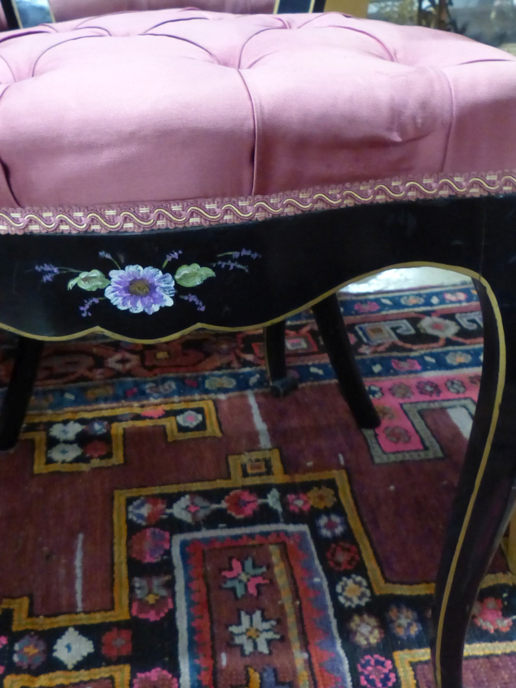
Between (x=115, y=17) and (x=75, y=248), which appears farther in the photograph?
(x=115, y=17)

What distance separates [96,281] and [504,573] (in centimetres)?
59

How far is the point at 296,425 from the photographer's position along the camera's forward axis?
104 centimetres

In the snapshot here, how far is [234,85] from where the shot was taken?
0.41 meters

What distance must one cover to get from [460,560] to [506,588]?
0.24m

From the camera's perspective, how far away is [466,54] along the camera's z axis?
476mm

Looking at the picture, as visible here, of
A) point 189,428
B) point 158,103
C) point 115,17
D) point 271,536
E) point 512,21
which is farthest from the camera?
point 512,21

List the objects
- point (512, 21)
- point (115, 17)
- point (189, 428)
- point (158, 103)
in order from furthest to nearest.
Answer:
point (512, 21) > point (189, 428) > point (115, 17) > point (158, 103)

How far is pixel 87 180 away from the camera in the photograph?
16.0 inches

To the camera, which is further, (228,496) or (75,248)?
(228,496)

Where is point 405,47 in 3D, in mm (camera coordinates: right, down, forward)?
(104, -208, 519)

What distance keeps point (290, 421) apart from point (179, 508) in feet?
0.68

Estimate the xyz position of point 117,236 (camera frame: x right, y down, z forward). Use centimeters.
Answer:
(-8, -6, 43)

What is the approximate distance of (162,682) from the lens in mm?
725

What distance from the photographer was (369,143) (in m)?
0.43

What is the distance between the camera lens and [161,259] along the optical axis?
438 millimetres

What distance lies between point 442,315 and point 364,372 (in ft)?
0.73

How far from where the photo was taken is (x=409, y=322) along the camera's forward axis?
1.26m

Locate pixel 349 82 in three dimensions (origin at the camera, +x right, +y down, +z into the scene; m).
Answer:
(0.05, -0.15, 0.42)

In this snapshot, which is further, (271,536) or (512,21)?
(512,21)

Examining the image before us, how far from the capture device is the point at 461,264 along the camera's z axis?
0.48m

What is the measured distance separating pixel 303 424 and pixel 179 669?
38 centimetres

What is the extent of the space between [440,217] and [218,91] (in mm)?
159
